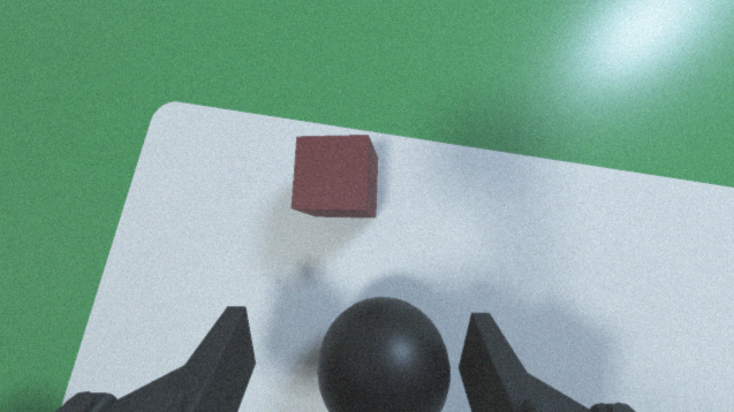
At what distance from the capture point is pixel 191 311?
127 mm

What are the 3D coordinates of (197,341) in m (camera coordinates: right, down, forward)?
(-0.070, 0.056, 0.124)

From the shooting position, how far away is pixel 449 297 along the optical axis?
111mm

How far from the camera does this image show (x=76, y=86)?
15.6 cm

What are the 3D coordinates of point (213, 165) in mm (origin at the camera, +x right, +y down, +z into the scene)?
(-68, -18, 135)

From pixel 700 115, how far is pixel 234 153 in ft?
0.588

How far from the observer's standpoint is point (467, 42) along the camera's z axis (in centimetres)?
12.5

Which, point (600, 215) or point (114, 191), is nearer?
point (600, 215)

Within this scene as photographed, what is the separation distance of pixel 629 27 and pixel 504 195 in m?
0.081

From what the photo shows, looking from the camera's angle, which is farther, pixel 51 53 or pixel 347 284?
pixel 51 53

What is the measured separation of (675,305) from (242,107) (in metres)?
0.181

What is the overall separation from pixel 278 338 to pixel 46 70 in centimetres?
18.8

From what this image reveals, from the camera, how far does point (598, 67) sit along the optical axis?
11.5 cm

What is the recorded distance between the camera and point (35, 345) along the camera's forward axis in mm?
137

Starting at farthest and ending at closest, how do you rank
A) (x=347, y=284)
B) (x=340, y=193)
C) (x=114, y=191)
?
(x=114, y=191)
(x=347, y=284)
(x=340, y=193)

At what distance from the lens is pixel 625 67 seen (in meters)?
0.113

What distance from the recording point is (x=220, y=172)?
0.439 ft
